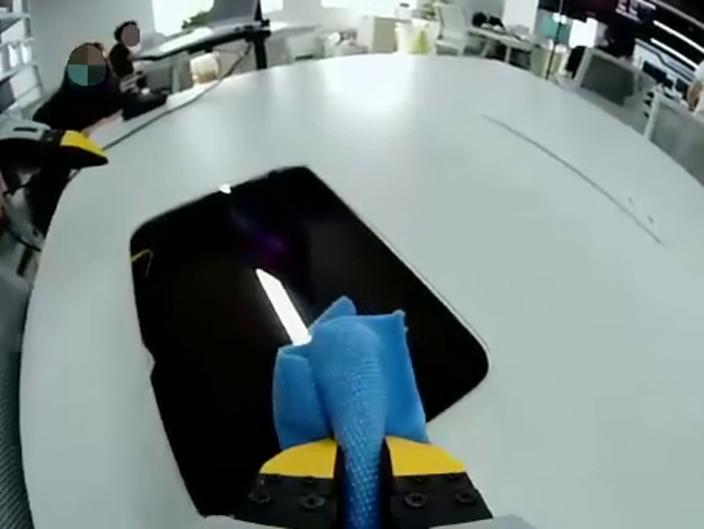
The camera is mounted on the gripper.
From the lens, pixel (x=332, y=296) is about 18cm away.
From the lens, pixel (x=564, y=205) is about 26cm away.
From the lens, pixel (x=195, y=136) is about 35cm away.
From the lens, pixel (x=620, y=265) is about 21cm away.
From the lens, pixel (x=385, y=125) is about 35cm away.
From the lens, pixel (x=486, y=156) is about 31cm away.
